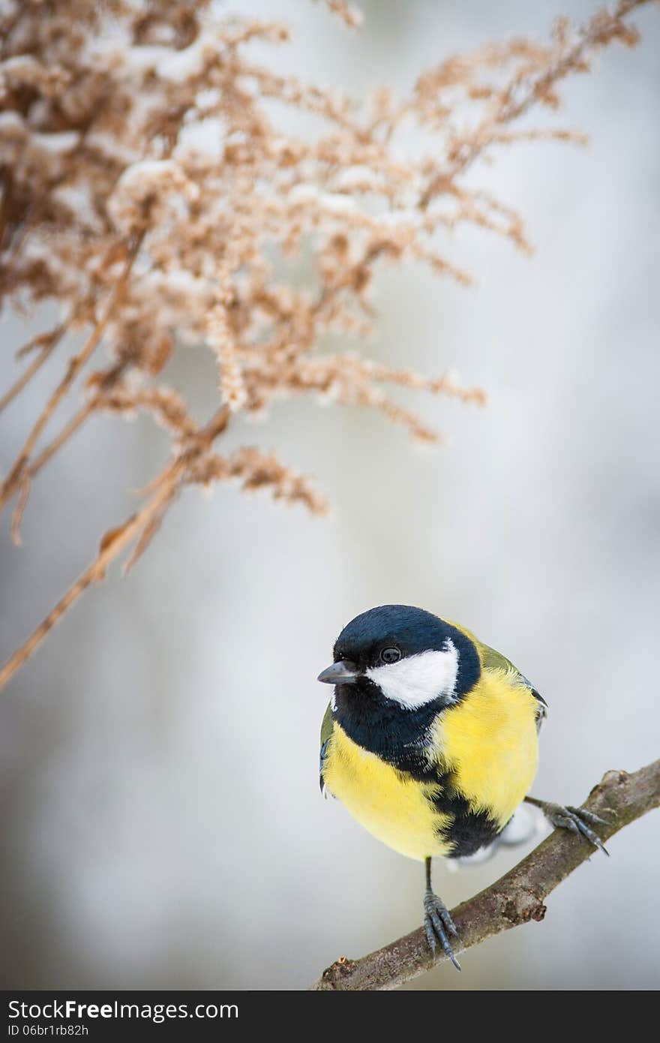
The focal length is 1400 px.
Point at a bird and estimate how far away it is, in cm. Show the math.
Position in the image: (434, 743)
Edges: (374, 608), (459, 968)
Span in pixels = √((459 - 374)² + (968 - 608)²) = 370 px
Physical span ≈ 9.4 cm
Depth = focal length × physical span / span in pixels = 1400 × 9.4 / 370 = 35.6 cm
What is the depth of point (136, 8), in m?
0.389
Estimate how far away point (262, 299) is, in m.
0.388
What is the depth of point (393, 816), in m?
0.354
